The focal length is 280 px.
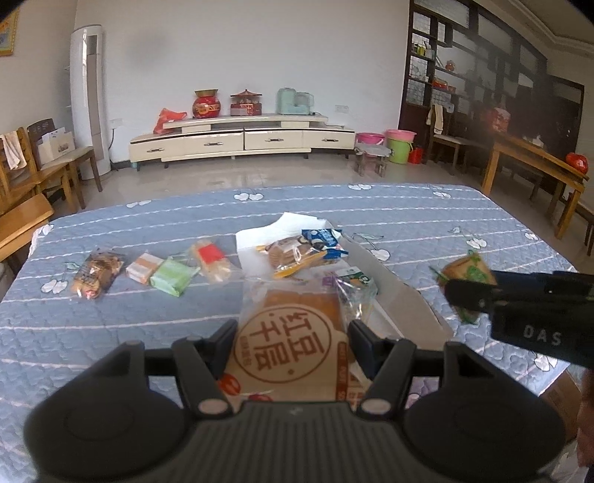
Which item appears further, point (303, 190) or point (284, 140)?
point (284, 140)

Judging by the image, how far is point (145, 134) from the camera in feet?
7.678

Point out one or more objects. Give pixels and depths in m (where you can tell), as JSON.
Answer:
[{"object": "wooden table", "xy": [538, 164]}, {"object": "red round stamp", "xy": [293, 334], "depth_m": 0.120}, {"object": "red-labelled pack", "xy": [212, 260], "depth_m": 0.370}, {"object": "dark biscuit pack", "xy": [97, 273], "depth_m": 0.318}, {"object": "cream TV cabinet", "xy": [241, 138], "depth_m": 2.376}, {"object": "blue quilted cloth", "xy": [446, 223], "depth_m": 0.557}]

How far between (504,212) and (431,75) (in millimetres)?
2862

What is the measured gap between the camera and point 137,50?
181.3 centimetres

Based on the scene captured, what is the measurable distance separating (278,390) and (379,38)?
326.3 cm

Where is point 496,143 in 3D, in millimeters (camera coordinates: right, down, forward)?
(1664, -985, 1715)

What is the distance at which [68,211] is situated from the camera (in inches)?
61.84

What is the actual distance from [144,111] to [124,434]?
119.87 inches

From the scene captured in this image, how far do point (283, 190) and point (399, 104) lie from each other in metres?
2.782

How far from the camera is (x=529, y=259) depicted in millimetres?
466

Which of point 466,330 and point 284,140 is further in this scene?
point 284,140

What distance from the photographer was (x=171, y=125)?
2.197 m

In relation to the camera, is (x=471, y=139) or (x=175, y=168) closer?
(x=175, y=168)

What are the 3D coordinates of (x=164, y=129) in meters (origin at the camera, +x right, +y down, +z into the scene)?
(-1.304, -1.317, 2.324)

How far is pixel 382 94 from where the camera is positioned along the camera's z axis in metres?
2.511

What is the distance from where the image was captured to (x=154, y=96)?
2144 millimetres

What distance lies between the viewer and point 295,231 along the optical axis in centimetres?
45.7
